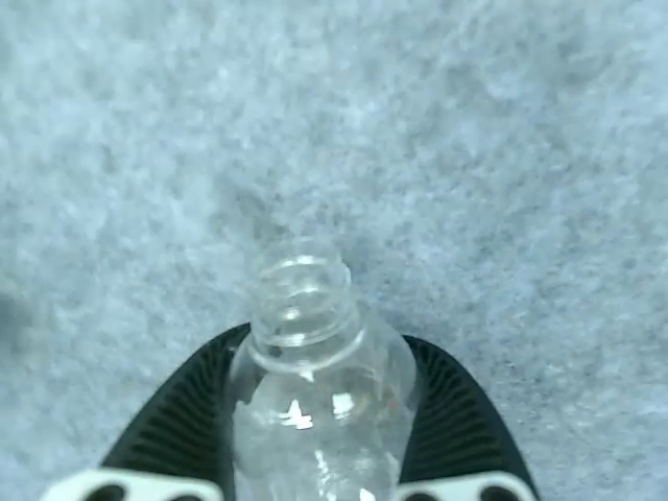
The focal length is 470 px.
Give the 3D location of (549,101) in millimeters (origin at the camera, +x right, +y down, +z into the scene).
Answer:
(40, -29, 92)

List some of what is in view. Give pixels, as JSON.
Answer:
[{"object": "clear bottle", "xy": [303, 418]}]

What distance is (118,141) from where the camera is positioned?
0.104 metres

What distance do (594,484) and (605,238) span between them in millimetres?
102

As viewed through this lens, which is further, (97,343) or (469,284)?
(97,343)

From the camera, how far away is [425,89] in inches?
3.62

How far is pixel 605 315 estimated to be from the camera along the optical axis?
0.120 m

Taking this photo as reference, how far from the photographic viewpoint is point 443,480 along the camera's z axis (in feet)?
0.253

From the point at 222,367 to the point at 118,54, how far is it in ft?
0.226

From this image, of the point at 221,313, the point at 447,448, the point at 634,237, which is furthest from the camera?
the point at 221,313

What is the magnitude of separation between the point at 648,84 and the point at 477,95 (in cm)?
3.2

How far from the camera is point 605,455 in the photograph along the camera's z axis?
15.2 centimetres

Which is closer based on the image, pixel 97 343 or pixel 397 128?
pixel 397 128

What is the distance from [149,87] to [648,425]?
6.48 inches

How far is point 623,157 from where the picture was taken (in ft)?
0.318

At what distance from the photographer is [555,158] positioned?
3.86 inches

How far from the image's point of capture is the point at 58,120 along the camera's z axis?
0.102m

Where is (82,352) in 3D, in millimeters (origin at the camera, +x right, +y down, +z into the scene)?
(-79, 30, 142)
